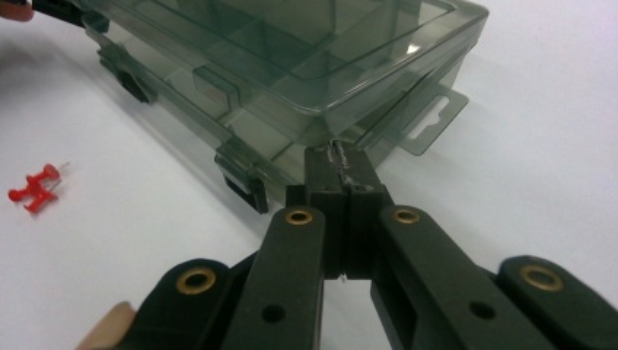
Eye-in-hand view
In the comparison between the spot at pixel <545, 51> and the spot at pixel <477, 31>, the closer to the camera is the spot at pixel <477, 31>.
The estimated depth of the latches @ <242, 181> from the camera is 5 inches.
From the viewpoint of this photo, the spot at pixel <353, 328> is 5 inches away.
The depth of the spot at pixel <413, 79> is 5 inches.
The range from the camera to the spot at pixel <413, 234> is 3 inches.
